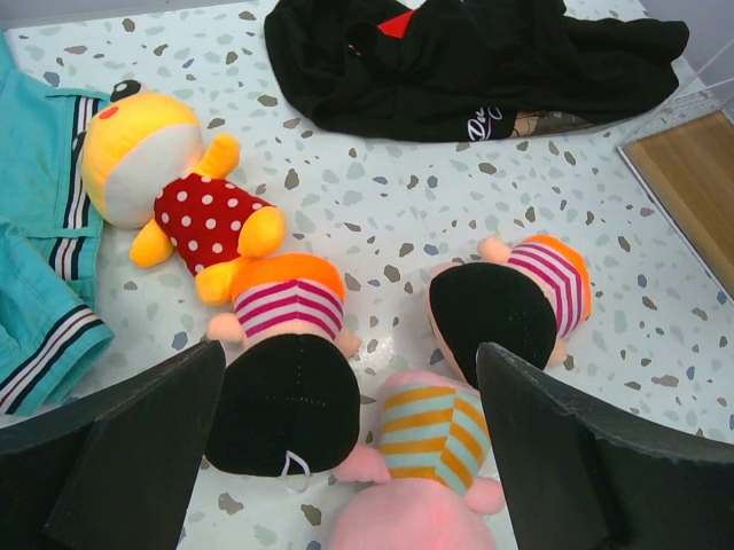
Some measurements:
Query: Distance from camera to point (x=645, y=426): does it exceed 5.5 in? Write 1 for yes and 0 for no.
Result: 0
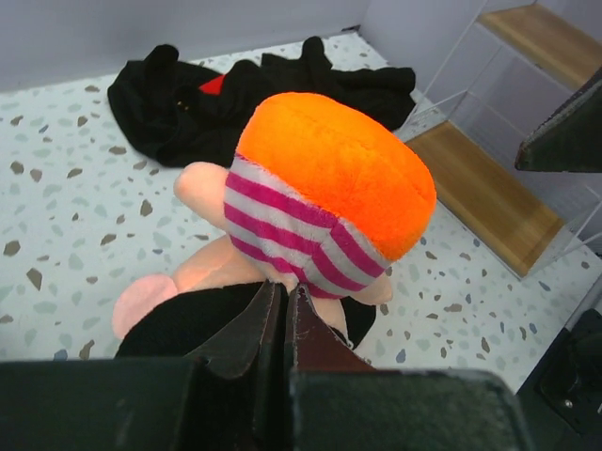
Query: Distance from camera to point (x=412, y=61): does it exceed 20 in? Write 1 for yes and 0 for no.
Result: 1
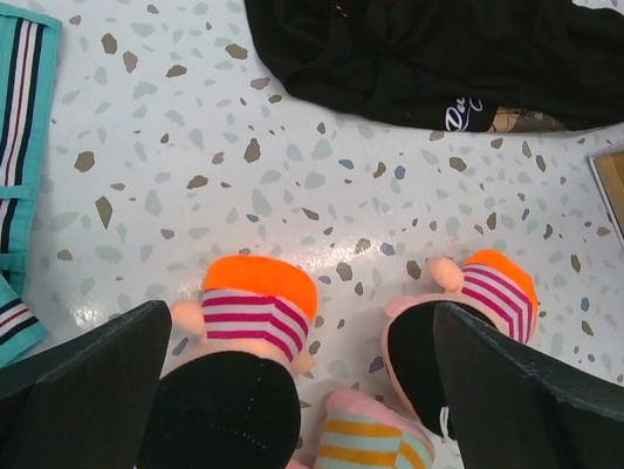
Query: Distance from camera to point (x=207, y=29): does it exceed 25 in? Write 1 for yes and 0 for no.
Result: 0
